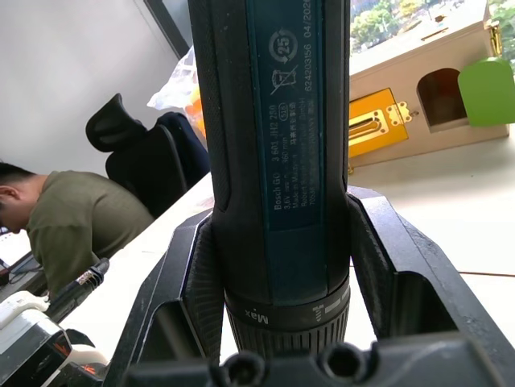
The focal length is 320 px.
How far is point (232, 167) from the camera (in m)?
0.069
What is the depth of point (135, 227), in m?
0.854
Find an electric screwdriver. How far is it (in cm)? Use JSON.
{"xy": [274, 76], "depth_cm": 6.1}
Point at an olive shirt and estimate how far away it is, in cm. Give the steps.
Location: (84, 217)
Endpoints: (31, 248), (122, 187)
Apparent span = sqrt((122 - 31)^2 + (248 - 187)^2) = 110 px
True span ≈ 27.7 cm
Depth = focal length * true span / apparent span = 320 * 27.7 / 110 = 80.6 cm
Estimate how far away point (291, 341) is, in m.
0.083
